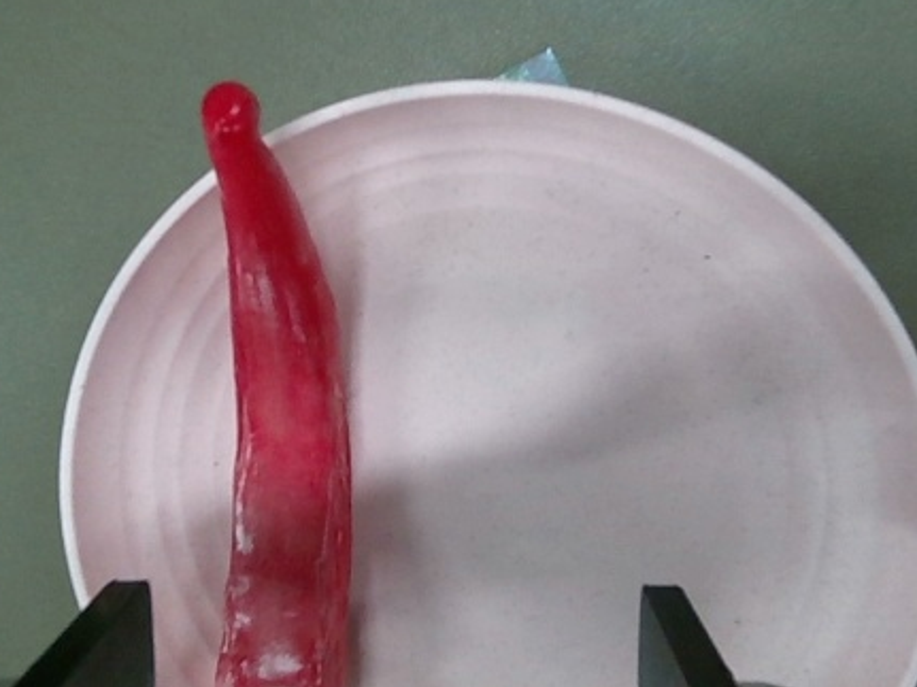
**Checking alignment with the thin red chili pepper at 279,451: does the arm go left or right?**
Left

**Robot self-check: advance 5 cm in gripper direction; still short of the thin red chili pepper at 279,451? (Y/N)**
N

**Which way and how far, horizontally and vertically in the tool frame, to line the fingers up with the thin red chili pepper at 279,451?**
Left by 2.8 cm; up by 2.5 cm

